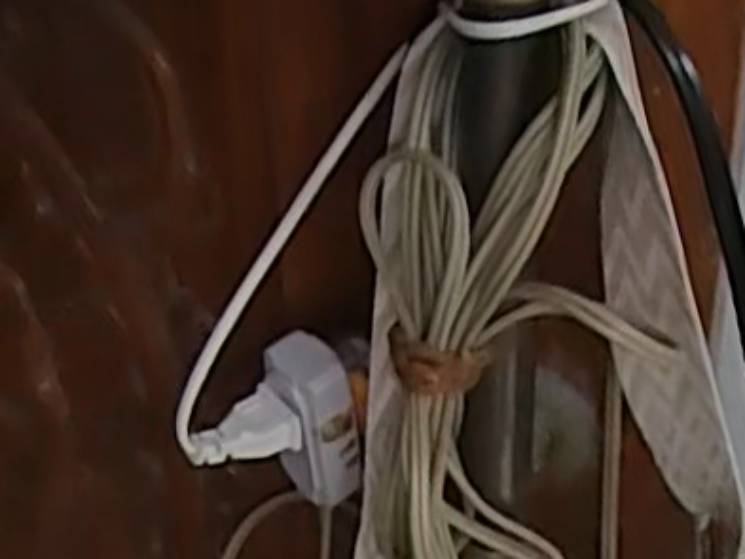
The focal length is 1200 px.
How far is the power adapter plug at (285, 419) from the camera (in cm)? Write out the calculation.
Edge pixels: (301, 329), (301, 497)
Real span: about 6.0 cm
Span in the image = 497 - 329 = 168 px
Distance = focal length * real span / span in the image = 1200 * 6.0 / 168 = 42.9 cm
